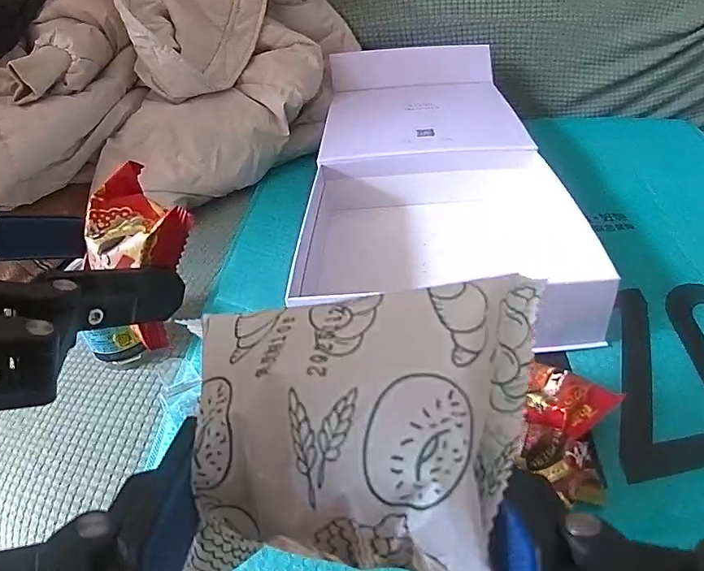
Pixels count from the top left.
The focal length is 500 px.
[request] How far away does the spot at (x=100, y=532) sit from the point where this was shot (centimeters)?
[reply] Around 6.9 centimeters.
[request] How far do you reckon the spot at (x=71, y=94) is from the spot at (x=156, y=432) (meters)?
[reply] Somewhere around 0.410 meters.
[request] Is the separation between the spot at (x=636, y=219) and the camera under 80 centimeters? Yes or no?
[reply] yes
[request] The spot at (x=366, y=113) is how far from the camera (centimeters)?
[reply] 57.2 centimeters.
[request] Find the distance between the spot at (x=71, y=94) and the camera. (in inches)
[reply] Depth: 18.9 inches.
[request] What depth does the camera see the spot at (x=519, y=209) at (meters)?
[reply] 0.477 meters or so.
